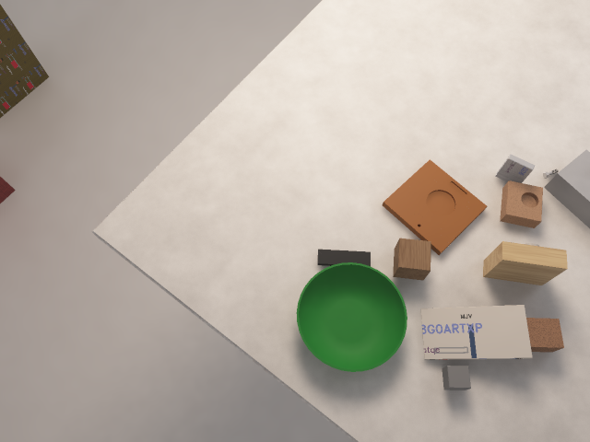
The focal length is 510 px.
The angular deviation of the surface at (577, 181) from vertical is 90°.
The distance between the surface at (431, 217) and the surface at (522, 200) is 14.9 cm.
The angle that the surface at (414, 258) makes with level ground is 0°.
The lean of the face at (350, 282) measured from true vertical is 55°.
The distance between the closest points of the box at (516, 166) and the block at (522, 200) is 0.7 cm.
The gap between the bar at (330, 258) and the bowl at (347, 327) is 1.9 cm.
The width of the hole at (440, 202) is 4.7 cm.
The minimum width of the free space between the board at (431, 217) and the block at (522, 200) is 2.5 cm.
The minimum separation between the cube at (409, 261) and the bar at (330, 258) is 3.5 cm.
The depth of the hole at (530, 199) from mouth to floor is 0.9 cm.
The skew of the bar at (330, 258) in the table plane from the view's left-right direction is 3°.
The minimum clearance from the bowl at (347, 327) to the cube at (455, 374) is 6.8 cm.
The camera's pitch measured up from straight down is 24°.
